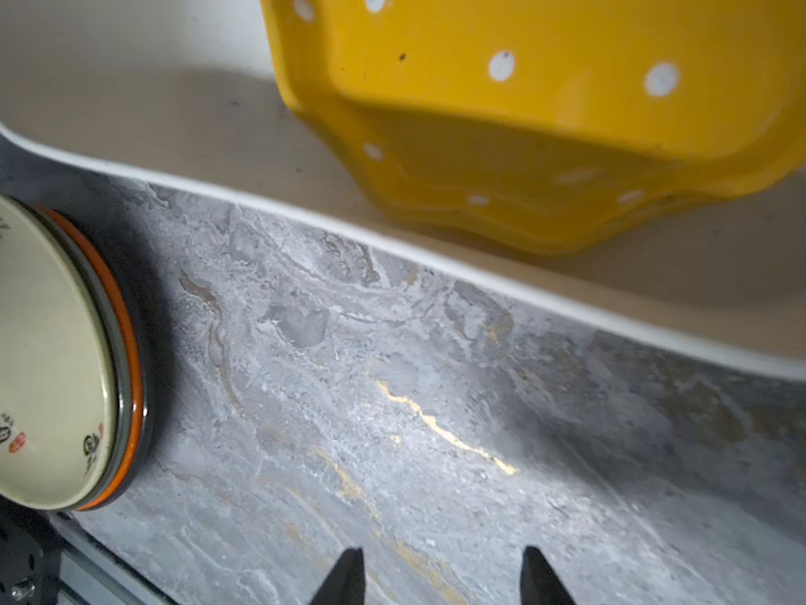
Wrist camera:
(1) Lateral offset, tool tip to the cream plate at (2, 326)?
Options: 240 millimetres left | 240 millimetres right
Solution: 240 millimetres left
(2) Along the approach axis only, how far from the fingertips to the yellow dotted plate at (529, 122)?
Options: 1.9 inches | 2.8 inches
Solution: 2.8 inches
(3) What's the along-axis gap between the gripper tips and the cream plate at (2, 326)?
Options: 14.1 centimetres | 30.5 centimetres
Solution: 14.1 centimetres
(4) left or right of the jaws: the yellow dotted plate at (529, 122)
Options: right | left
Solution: right
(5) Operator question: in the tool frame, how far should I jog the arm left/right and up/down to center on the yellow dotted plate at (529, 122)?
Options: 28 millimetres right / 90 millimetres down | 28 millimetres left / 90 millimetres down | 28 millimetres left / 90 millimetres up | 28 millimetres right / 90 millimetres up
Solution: 28 millimetres right / 90 millimetres up
